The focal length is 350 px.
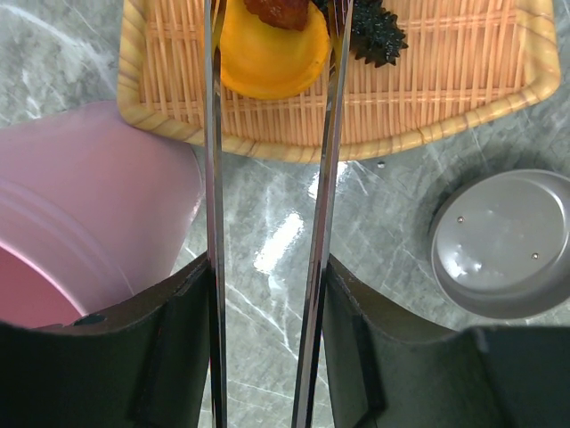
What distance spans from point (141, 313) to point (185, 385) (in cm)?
3.0

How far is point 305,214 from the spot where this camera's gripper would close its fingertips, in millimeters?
108

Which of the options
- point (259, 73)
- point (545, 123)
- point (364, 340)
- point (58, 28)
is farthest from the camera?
point (545, 123)

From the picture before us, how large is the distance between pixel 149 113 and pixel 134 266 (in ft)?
0.311

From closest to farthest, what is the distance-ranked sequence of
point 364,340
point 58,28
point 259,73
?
point 364,340
point 259,73
point 58,28

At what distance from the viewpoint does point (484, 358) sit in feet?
0.105

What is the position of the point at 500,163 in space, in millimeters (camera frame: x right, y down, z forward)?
(153, -37, 245)

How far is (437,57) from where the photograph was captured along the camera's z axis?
0.200 m

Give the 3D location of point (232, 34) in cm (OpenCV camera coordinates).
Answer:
(-2.5, -8.9, 17.0)

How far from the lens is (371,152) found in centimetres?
21.0

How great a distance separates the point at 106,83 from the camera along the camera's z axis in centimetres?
21.1

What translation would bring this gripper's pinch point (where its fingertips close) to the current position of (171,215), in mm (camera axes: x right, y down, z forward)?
(-47, -18, 15)

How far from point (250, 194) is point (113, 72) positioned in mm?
113

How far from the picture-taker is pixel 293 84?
0.573 feet

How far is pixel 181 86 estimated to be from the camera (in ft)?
0.618

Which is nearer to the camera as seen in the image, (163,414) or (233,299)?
(163,414)

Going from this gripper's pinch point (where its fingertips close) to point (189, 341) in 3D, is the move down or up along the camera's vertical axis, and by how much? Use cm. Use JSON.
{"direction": "down", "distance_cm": 1.8}

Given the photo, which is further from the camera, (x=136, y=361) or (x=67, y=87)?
(x=67, y=87)

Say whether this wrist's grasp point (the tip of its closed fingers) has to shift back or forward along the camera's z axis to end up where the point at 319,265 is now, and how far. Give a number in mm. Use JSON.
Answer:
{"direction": "back", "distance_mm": 26}

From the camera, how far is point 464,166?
24.5cm

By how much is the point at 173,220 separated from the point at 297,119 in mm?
98

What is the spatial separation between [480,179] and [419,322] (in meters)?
0.192

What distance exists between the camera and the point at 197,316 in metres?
0.108

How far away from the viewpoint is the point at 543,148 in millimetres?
242

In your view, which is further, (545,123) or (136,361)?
(545,123)

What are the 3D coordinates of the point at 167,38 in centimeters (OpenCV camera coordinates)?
(-6.0, -9.2, 18.0)
